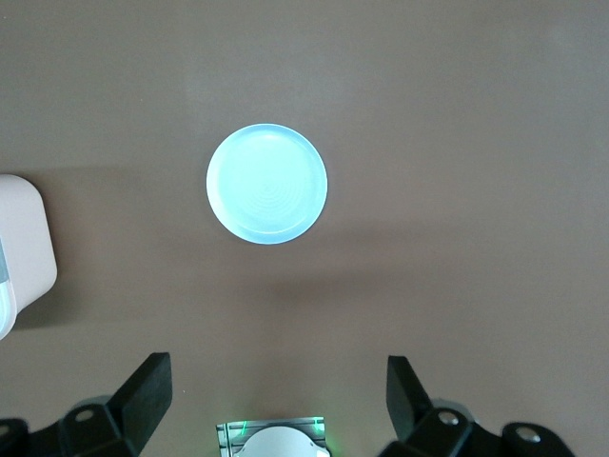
> Which object lies further away from the lens, point (110,31) or point (175,367)?
point (175,367)
> Depth reading at point (495,226)?
610 millimetres
> Which has the larger distance to the camera, point (14,276) or point (521,201)?
point (521,201)
> Looking at this photo, what's the depth of point (383,35)?
542 millimetres
> how far away is point (96,150) from the camera in this shot
563 millimetres
> Measure point (14,276) to point (110,31), straight line.
364 millimetres
> Between point (175,367) and point (521,201), how far is it?
656 millimetres
